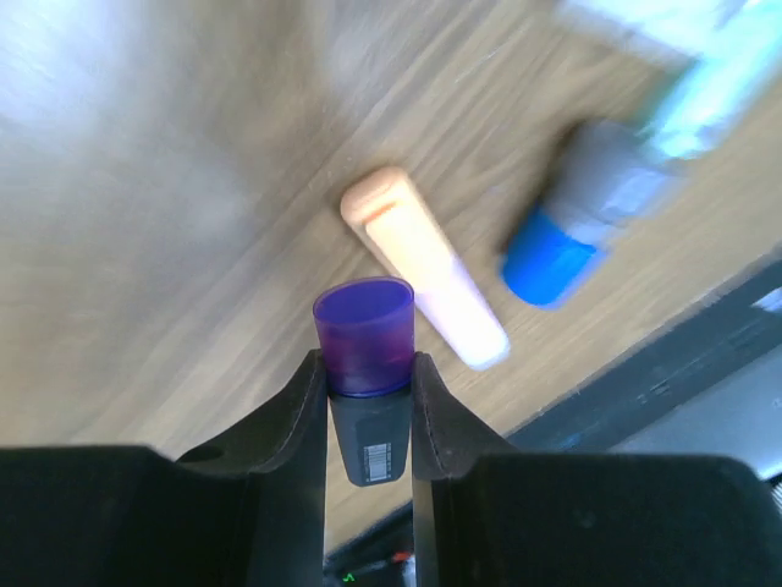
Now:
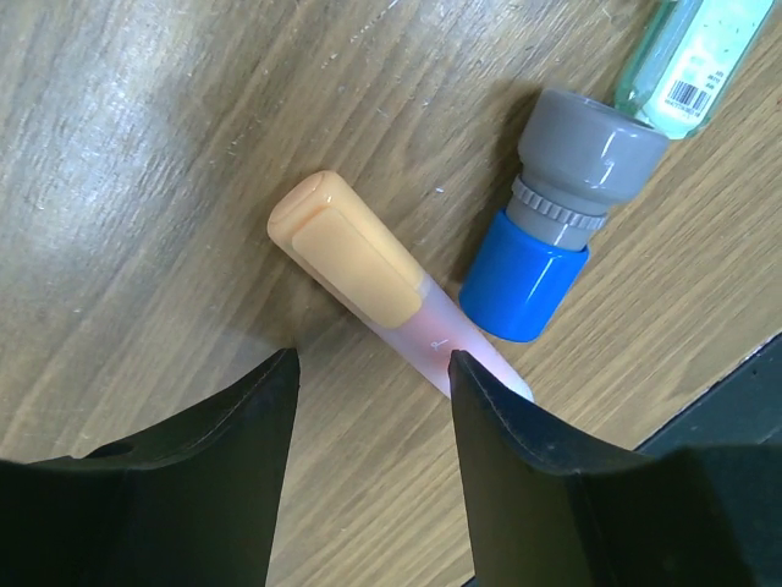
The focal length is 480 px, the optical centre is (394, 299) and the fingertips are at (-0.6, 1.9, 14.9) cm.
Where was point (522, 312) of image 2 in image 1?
[541, 282]
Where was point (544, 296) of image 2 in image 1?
[561, 272]
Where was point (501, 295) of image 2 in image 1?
[531, 270]
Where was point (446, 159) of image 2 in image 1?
[505, 167]
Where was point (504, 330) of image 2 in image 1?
[525, 294]
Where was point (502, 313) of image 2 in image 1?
[527, 281]
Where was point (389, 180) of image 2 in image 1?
[458, 182]
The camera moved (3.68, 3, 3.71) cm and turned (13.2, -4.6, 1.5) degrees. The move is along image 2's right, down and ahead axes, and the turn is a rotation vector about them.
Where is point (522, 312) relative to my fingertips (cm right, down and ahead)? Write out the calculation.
Match in image 1: (541, 282)
Lens distortion: small
Without the rotation = (541, 282) rotated by (-13.2, 4.6, -1.5) degrees = (589, 390)
Parallax in y = 390 - 312 = 78 px
Pixels from centre = 390 - 299 = 91 px
Depth = (focal length * move down - pixels from centre * move ahead) / parallax = (480 * 3 - 91 * 3.71) / 78 = (1440 - 337.61) / 78 = 1102.39 / 78 = 14.1 cm
Right of the camera = (x - centre x) * depth / focal length = (522 - 394) * 14.1 / 480 = 3.8 cm
Down from the camera = (y - centre y) * depth / focal length = (312 - 299) * 14.1 / 480 = 0.4 cm
From the fingertips = (right, down, depth) - fingertips = (3.8, 0.4, 14.1) - (-0.6, 1.9, 14.9) = (4.4, -1.5, -0.8) cm
Would the fingertips close on that exact spot? maybe
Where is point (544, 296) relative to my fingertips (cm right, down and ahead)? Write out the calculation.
Match in image 1: (561, 272)
Lens distortion: small
Without the rotation = (561, 272) rotated by (-13.2, 4.6, -1.5) degrees = (609, 379)
Parallax in y = 379 - 296 = 83 px
Pixels from centre = 379 - 299 = 80 px
Depth = (focal length * move down - pixels from centre * move ahead) / parallax = (480 * 3 - 80 * 3.71) / 83 = (1440 - 296.8) / 83 = 1143.2 / 83 = 13.8 cm
Right of the camera = (x - centre x) * depth / focal length = (544 - 394) * 13.8 / 480 = 4.3 cm
Down from the camera = (y - centre y) * depth / focal length = (296 - 299) * 13.8 / 480 = -0.1 cm
From the fingertips = (right, down, depth) - fingertips = (4.3, -0.1, 13.8) - (-0.6, 1.9, 14.9) = (4.9, -2.0, -1.1) cm
Would the fingertips close on that exact spot? no
